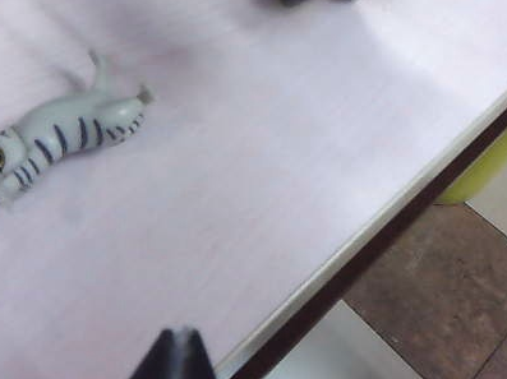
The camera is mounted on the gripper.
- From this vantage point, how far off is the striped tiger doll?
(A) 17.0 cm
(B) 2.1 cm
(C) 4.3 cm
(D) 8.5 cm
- A
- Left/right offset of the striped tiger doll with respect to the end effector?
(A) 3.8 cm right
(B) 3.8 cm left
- B
